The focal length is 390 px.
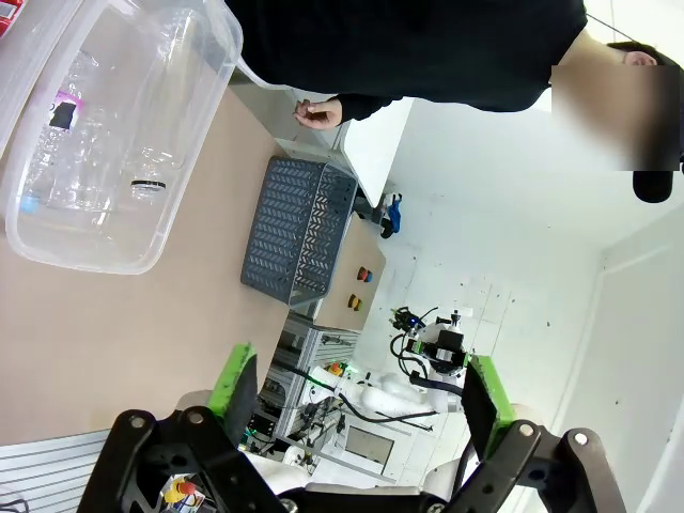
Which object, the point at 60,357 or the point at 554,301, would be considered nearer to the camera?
the point at 60,357

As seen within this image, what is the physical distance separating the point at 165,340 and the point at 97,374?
154 millimetres

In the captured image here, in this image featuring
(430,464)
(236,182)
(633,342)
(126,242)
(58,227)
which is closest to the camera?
(58,227)

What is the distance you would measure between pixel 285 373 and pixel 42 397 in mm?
1669

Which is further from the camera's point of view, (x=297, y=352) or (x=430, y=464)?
(x=430, y=464)

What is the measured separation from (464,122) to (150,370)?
2.499 m

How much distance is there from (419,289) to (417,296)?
0.072 metres

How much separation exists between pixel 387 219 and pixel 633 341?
87.09 inches

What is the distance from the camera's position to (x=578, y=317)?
9.984 ft

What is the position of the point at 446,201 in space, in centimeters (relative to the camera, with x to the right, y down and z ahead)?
(97.3, -56.6, 350.6)

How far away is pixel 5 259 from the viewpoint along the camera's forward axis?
0.312m

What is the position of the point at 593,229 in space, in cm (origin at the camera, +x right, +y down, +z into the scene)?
(218.2, -28.5, 286.8)

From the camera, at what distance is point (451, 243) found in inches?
135.95

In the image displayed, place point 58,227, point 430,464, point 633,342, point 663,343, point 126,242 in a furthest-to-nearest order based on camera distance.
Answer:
point 430,464 → point 633,342 → point 663,343 → point 126,242 → point 58,227

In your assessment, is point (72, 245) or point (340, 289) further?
point (340, 289)

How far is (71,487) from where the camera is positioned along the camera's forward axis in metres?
0.442

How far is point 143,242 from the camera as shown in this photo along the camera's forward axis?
1.722 ft

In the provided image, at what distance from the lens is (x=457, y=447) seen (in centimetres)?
295.1

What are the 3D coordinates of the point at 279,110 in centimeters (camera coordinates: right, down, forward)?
(-35.0, -85.0, 204.7)

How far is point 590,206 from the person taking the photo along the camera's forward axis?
8.622 ft

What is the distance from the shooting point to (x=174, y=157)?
1.755 ft

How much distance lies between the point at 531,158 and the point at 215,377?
8.360 feet

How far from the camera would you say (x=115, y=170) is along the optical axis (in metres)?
0.437
